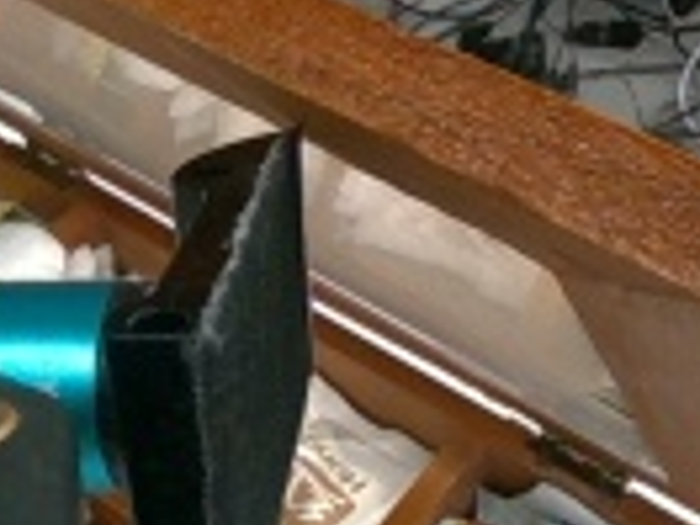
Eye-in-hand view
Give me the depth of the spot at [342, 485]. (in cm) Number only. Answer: 26.5
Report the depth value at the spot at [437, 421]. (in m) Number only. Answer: 0.270
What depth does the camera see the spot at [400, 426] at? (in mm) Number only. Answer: 280
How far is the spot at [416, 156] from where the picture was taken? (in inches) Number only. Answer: 4.7
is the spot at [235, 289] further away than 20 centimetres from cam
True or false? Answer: False
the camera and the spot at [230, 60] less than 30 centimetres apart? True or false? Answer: True
